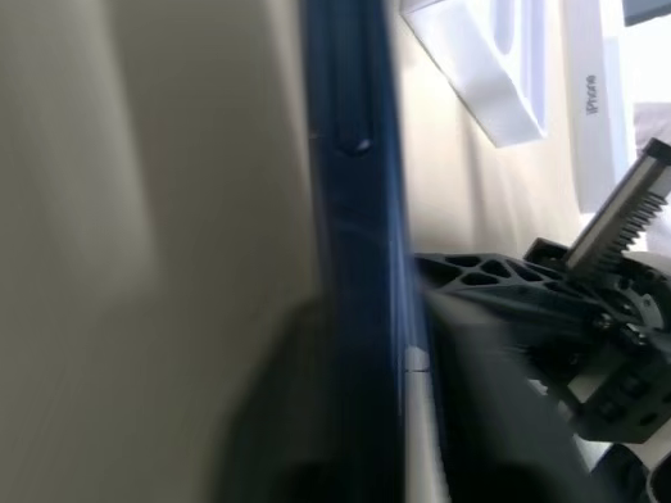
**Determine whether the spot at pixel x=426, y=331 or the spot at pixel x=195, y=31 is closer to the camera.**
The spot at pixel x=426, y=331

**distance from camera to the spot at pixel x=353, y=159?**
2.9 inches

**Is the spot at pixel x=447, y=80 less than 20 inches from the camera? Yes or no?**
Yes

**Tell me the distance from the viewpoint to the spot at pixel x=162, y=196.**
3.6 inches

